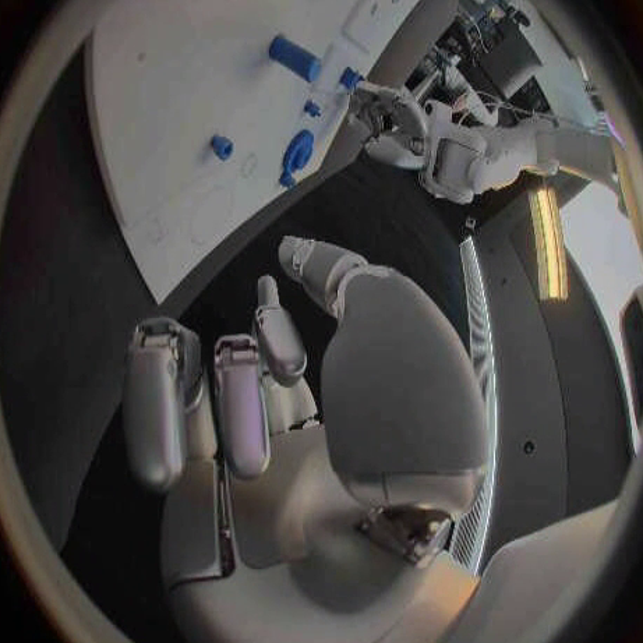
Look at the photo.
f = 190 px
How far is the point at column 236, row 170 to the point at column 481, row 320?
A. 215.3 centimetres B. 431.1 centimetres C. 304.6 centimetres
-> A.
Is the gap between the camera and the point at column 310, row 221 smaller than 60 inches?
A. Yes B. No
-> A.
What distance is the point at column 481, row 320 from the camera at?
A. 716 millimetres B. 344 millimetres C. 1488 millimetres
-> C.
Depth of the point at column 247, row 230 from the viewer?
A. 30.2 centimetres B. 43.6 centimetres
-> A.
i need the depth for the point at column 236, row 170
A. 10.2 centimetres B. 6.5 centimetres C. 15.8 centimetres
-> C.
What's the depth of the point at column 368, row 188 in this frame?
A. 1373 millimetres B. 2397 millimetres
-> A.
